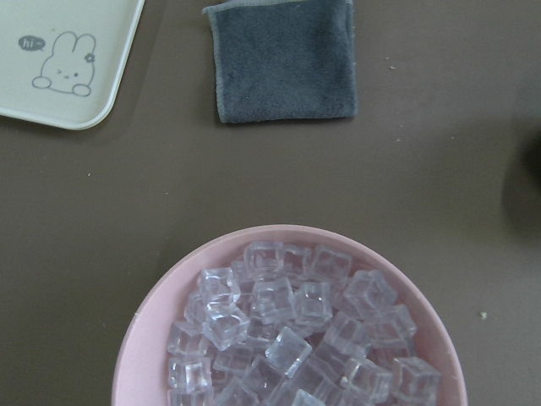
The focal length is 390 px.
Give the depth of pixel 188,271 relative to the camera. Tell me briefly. Roughly 25.7 cm.
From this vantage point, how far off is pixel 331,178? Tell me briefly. Roughly 34.0 cm.
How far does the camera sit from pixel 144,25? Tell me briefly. 37.6 cm or so.
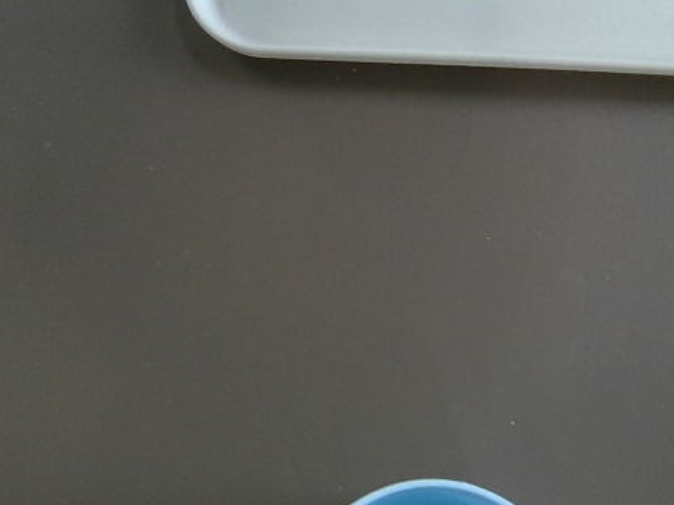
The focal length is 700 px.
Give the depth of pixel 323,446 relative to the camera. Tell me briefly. Roughly 26.4 cm.
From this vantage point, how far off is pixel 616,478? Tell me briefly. Roughly 25.2 cm.
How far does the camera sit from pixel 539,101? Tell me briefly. 27.4 cm or so.
